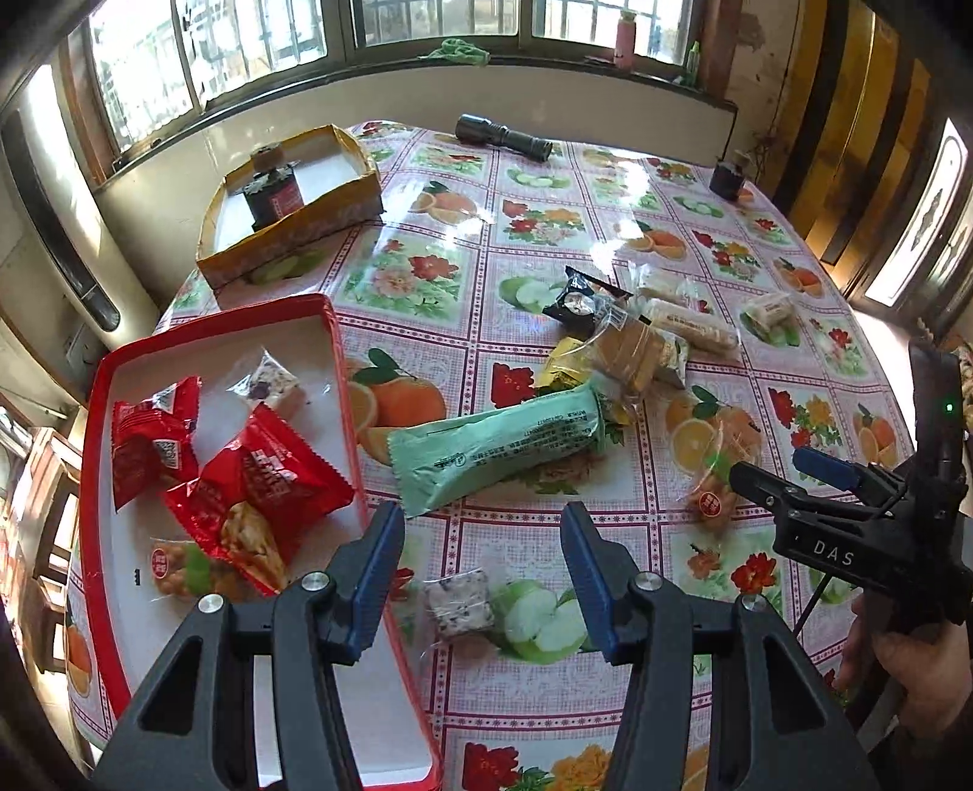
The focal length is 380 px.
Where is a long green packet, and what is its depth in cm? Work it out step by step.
Pixel: (444, 460)
Opposite edges: (395, 476), (603, 421)
Size in the image = sqrt((603 - 395)^2 + (476 - 421)^2) = 215 px
True size: about 12.6 cm
Depth = focal length * true size / size in the image = 380 * 12.6 / 215 = 22.3 cm
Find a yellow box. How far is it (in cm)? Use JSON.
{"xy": [335, 171], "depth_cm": 37.5}
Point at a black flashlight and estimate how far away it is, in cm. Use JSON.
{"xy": [474, 130], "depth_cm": 46.0}
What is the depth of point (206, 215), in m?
0.285
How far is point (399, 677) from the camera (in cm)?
14.6
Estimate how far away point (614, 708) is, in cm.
14.9
